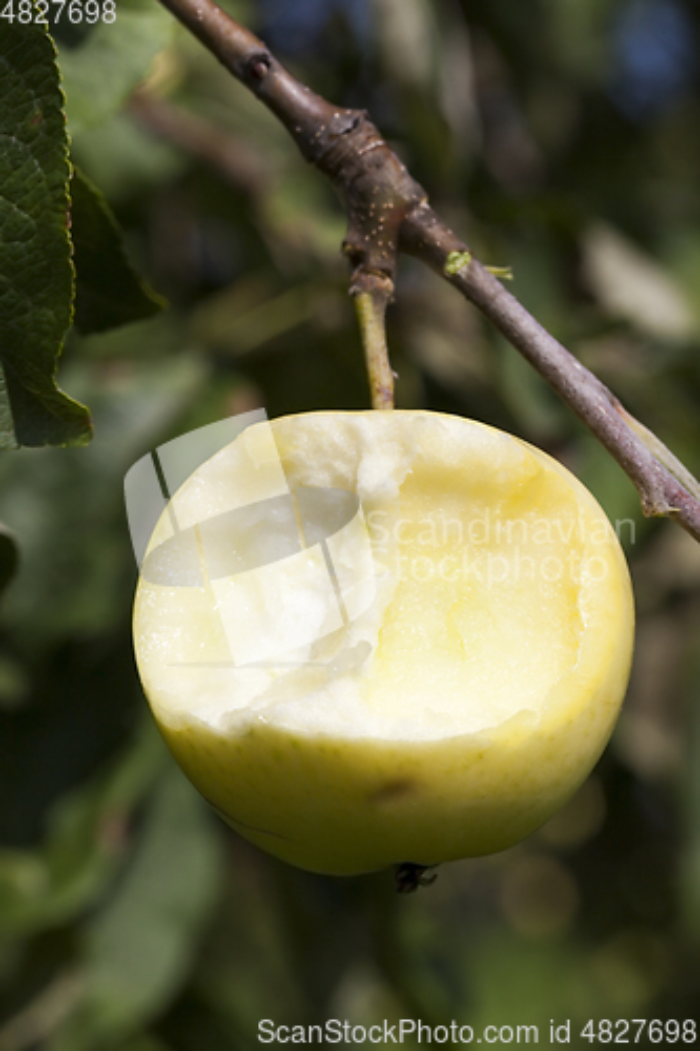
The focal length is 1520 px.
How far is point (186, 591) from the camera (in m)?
0.215
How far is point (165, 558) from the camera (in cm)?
21.4
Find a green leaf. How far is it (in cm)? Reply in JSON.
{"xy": [104, 265], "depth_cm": 23.5}
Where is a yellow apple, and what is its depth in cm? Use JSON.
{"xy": [383, 635], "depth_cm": 21.6}
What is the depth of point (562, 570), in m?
0.213
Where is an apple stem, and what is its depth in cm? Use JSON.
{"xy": [375, 339], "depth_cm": 21.4}
